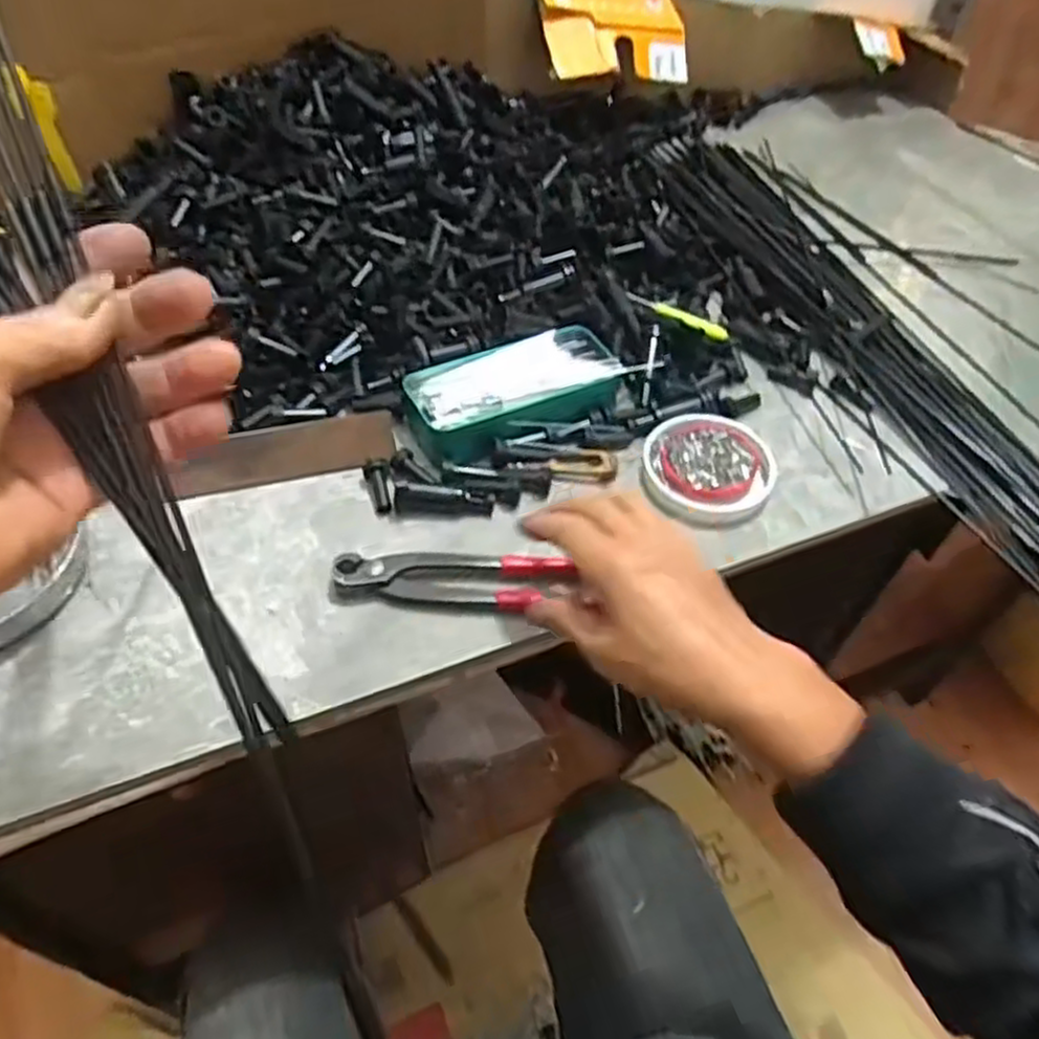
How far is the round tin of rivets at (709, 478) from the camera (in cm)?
53.9
